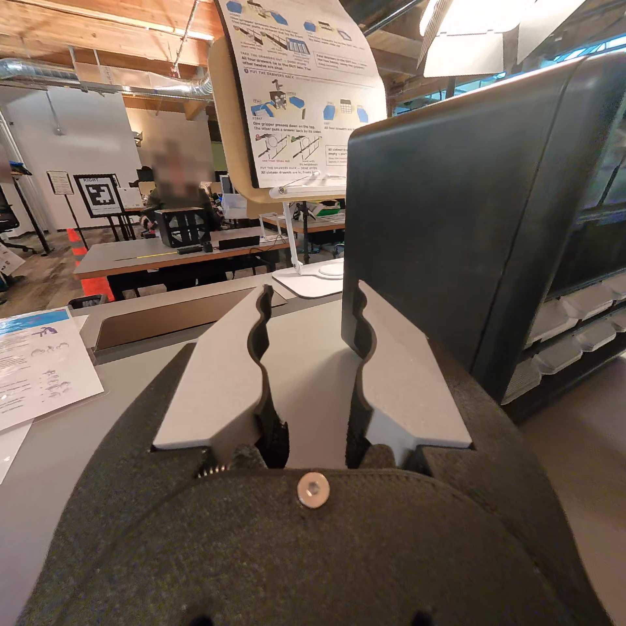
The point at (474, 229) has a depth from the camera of 13.8 cm.
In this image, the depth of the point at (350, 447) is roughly 19.2 cm.
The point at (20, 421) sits 21.8 cm from the camera.
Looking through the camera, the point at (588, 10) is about 391.0 cm away.
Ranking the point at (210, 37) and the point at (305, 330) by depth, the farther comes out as the point at (210, 37).
